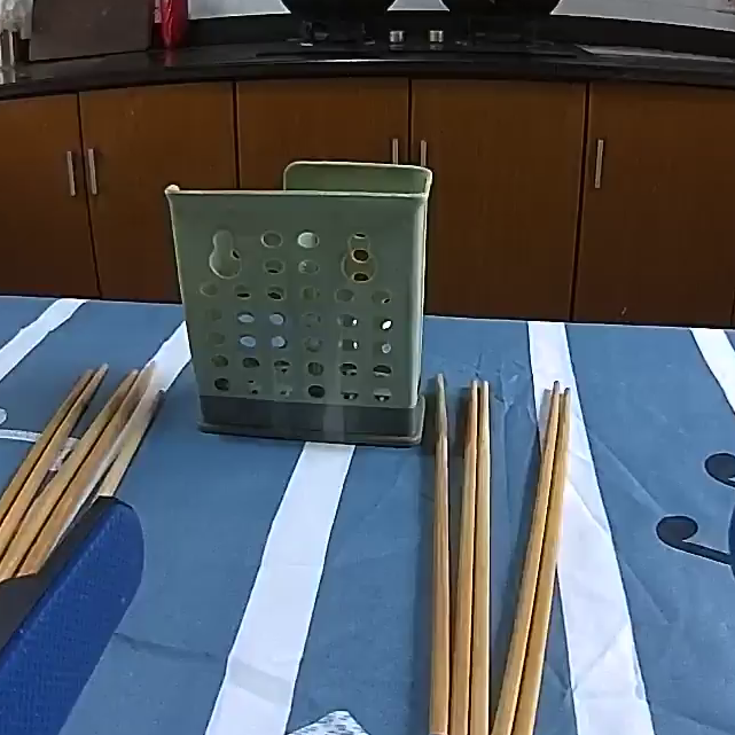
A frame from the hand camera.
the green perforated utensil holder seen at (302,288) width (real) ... 12.6 centimeters
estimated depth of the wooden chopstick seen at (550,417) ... 40.3 centimeters
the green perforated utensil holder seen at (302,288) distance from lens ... 35.0 centimeters
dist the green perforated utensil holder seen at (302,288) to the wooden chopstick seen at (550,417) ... 16.1 centimeters
